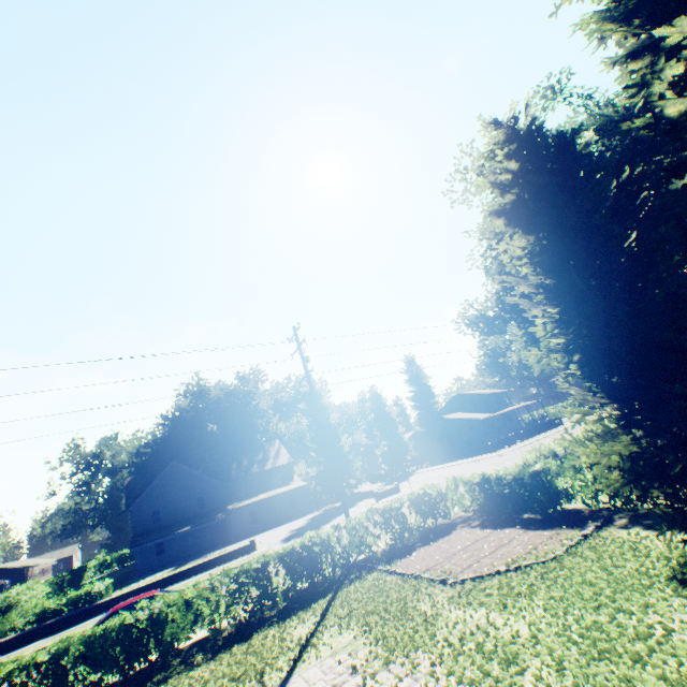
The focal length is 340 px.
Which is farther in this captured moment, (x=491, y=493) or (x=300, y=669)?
(x=491, y=493)

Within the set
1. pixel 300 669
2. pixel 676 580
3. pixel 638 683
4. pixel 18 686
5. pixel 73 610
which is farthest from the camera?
pixel 73 610

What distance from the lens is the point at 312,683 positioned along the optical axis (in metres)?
7.28

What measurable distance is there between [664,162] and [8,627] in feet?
122

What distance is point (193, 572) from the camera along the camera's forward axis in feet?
81.0

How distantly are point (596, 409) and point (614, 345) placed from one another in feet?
211

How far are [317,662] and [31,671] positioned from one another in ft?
26.4

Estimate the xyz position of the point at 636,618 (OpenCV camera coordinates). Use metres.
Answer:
(5.09, 4.79, 5.97)

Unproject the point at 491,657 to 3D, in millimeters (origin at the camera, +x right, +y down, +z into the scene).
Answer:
(2674, 5688, 6223)

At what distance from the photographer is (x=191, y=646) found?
37.5 feet

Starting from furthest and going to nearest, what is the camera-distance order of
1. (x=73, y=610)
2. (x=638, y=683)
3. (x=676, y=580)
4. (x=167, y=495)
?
(x=167, y=495) > (x=73, y=610) > (x=676, y=580) > (x=638, y=683)

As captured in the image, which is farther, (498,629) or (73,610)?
(73,610)

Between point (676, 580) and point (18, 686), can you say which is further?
point (18, 686)

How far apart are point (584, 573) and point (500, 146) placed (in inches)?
459

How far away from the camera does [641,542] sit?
336 inches

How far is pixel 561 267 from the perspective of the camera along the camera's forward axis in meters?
8.91

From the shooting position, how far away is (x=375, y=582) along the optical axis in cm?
1183

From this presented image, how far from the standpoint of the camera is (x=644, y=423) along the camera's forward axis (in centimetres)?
887

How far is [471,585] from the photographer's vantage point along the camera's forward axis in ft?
30.4

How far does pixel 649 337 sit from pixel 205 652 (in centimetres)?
1505

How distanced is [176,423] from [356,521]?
2376 inches

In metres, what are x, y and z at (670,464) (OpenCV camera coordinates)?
(6.61, 2.44, 6.94)

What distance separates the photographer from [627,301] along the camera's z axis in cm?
808
